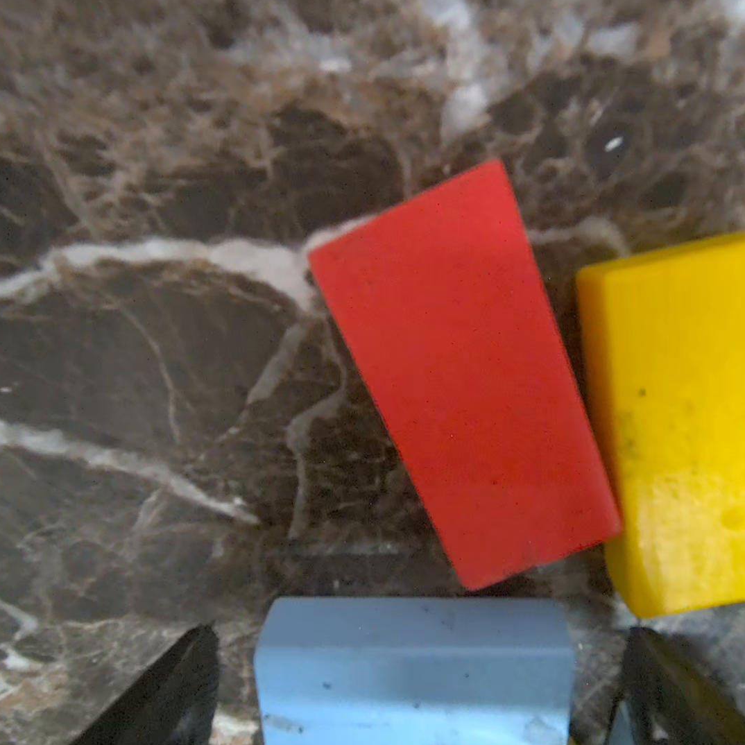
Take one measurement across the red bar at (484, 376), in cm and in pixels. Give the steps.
Physical size ≈ 2.9 cm
Edges: (382, 419), (563, 344)
Apparent size = √((563 − 382)² + (419 − 344)²) = 196 px
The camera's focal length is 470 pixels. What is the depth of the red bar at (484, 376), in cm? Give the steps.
Distance from the camera = focal length × physical size ÷ apparent size = 470 × 2.9 ÷ 196 = 7.0 cm
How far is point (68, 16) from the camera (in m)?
0.07
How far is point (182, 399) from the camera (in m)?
0.09
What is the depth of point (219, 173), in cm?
7.6
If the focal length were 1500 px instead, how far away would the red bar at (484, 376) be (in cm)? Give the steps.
Distance from the camera = focal length × physical size ÷ apparent size = 1500 × 2.9 ÷ 196 = 22.2 cm
